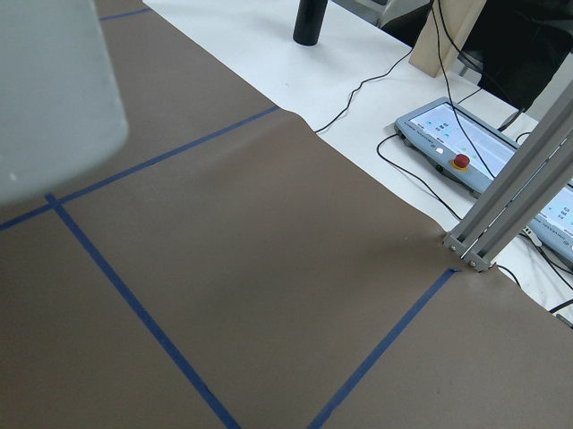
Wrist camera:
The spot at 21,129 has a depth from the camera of 4.7 inches.
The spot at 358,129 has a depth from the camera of 36.5 inches.
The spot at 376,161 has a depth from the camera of 34.1 inches.
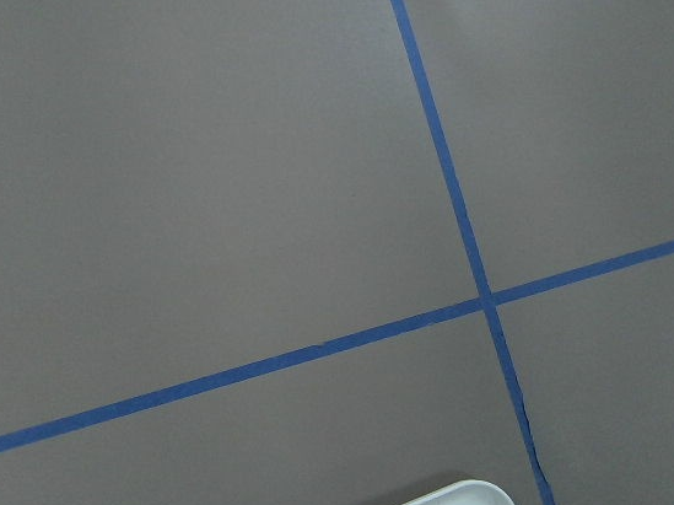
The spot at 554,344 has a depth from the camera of 17.4 inches.
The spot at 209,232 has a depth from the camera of 16.0 inches.
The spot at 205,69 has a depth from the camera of 16.7 inches.
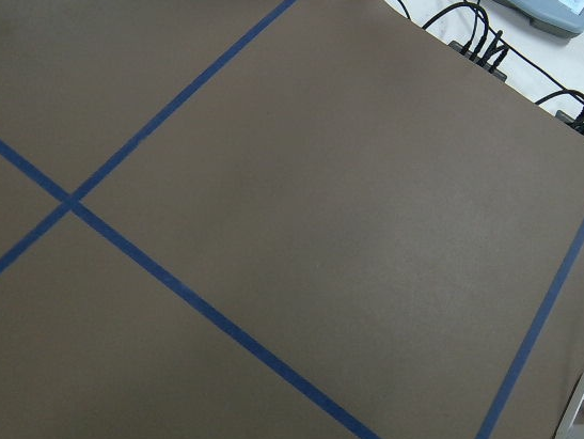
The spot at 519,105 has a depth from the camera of 21.3 inches.
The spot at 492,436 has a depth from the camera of 15.9 inches.
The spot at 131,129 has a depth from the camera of 18.3 inches.
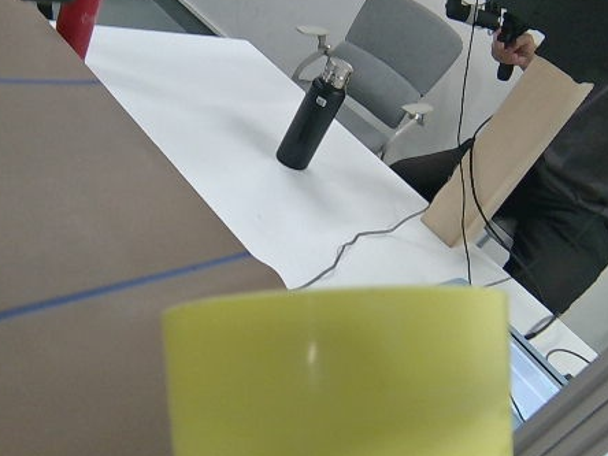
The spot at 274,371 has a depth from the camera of 4.4 inches.
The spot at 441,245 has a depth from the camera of 51.1 inches.
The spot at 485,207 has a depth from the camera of 50.0 inches.
